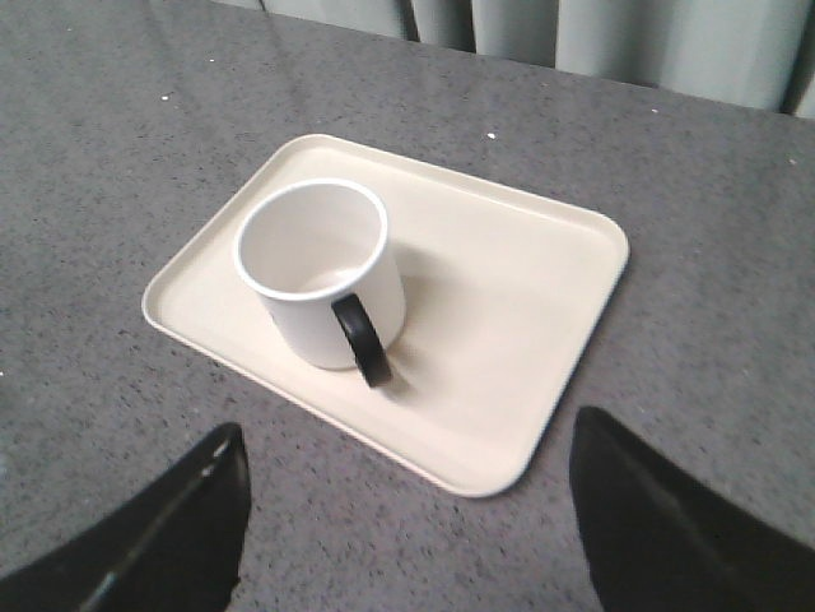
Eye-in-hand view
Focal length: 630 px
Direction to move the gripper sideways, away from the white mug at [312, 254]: right.
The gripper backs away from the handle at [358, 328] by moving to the right.
